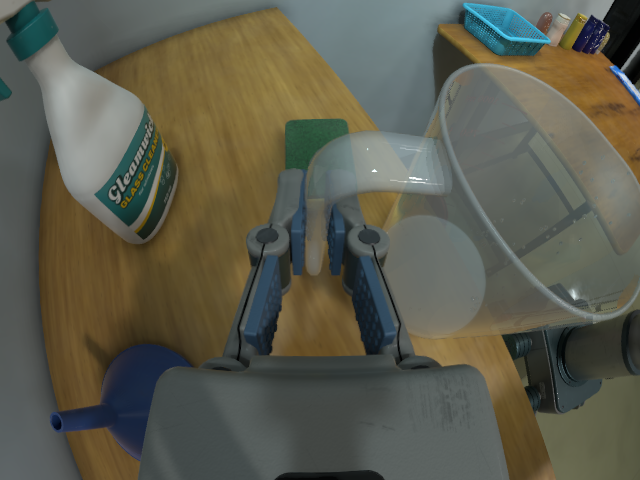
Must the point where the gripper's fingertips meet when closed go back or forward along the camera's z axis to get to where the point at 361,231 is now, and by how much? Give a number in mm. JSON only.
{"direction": "back", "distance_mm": 31}

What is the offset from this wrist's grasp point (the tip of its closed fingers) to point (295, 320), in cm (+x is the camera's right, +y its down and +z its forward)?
(-1.9, 8.2, 11.8)

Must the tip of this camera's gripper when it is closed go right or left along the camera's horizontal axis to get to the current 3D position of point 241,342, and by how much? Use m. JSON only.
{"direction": "left", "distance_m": 0.020}

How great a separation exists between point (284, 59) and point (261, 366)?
44.4 cm

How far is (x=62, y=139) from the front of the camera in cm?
14.8

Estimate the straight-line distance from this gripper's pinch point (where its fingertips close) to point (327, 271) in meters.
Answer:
0.142

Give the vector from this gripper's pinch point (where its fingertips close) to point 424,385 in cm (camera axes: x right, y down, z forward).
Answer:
(2.2, 4.2, -8.3)

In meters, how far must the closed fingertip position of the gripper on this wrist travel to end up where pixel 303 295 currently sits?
0.141

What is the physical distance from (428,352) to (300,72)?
0.378 m

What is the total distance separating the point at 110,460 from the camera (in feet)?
0.616

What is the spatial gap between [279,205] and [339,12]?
63.6cm

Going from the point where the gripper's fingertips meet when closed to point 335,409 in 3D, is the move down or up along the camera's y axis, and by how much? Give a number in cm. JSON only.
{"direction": "down", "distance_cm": 4.4}

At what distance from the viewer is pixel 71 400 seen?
206 mm

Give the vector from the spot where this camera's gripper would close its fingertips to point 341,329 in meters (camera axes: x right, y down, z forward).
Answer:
(0.020, 0.090, 0.116)

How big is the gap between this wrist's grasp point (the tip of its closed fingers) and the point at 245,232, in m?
0.163

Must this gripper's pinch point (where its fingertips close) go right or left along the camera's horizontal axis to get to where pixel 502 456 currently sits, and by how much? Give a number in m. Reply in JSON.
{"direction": "right", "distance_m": 0.036}

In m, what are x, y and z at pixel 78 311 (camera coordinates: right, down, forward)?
(-0.252, 0.075, 0.243)

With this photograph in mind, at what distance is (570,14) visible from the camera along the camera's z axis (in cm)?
66.6

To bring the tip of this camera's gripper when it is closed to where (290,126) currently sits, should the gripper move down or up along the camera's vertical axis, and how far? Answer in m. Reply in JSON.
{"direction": "up", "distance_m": 0.102}

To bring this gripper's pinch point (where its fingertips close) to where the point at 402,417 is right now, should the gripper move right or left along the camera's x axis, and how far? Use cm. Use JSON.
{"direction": "right", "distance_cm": 1.7}
